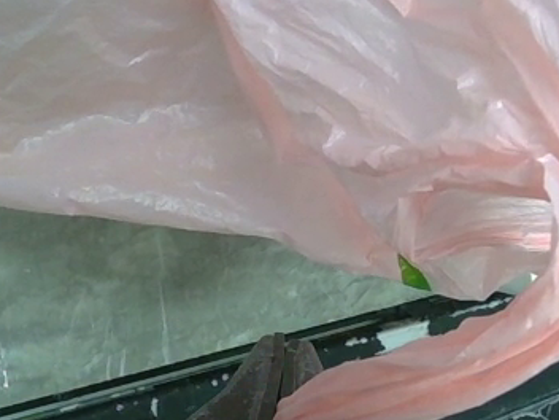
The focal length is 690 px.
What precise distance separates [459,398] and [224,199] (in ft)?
0.494

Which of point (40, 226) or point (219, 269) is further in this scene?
point (219, 269)

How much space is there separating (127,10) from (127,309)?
0.342ft

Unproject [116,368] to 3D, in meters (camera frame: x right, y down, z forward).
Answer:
(-0.060, 0.059, 0.255)

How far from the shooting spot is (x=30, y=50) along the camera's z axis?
0.753ft

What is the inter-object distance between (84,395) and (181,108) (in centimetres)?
10.9

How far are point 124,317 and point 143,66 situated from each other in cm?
9.0

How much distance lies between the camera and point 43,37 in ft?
0.754

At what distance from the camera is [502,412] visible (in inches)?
13.46

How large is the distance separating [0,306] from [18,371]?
0.078 ft

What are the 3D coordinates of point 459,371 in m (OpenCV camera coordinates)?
(0.025, 0.022, 0.093)

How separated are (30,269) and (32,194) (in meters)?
0.029

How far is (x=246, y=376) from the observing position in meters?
0.116

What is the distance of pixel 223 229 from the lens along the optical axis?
0.777ft

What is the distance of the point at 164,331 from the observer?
0.263 metres

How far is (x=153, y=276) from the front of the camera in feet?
0.851

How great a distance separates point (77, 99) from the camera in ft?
0.776

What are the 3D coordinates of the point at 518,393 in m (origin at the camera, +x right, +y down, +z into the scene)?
(0.126, 0.096, 0.346)

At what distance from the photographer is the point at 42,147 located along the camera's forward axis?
0.233m
